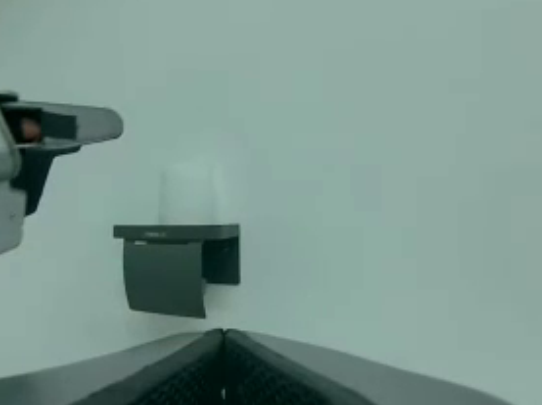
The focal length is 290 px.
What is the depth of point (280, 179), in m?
0.457
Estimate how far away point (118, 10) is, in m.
0.613
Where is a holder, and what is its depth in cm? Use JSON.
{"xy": [175, 261], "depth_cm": 38.6}
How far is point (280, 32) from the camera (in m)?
0.490
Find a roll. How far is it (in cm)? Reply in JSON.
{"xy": [190, 190], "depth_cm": 45.0}
